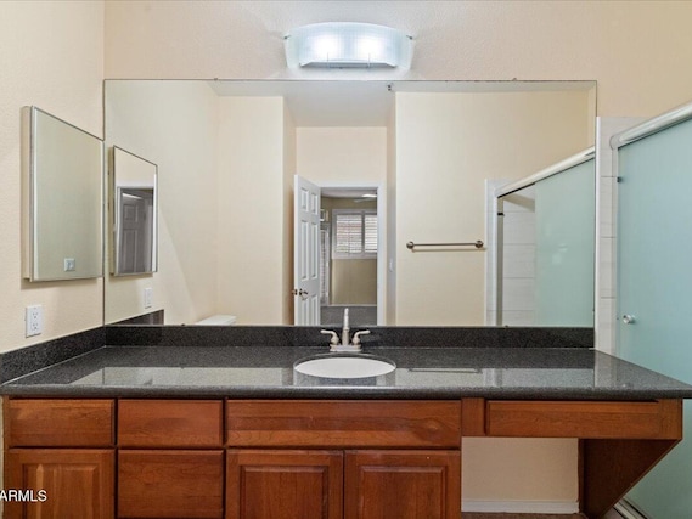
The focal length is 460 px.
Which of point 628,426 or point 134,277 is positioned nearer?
point 628,426

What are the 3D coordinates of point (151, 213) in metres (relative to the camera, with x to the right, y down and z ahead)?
(-0.84, -0.20, 1.99)

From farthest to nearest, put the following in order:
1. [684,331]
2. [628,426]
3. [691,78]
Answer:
[691,78]
[684,331]
[628,426]

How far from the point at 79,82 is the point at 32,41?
27cm

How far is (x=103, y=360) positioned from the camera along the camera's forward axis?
1.70 meters

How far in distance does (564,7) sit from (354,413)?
1858 millimetres

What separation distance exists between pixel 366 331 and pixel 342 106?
3.18ft

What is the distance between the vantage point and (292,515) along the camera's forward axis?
1.39 m

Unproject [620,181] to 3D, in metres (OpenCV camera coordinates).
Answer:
(1.13, -0.32, 1.89)

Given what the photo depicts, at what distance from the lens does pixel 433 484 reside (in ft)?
4.55

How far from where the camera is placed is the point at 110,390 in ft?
4.50

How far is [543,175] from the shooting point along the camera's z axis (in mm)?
1955

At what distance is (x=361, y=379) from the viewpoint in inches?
57.2

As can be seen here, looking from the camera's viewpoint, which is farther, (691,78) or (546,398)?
(691,78)

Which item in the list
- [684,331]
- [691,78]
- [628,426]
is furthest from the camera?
[691,78]

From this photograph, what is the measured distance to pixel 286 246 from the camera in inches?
78.6

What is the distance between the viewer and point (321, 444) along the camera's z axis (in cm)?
139

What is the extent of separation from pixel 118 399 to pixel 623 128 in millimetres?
2150

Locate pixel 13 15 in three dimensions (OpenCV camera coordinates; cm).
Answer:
(-101, -74, 141)

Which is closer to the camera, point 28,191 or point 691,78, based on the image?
point 28,191

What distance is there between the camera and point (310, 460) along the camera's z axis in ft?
4.55

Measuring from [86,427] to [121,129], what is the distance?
120cm

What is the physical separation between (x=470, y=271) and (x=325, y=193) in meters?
0.71
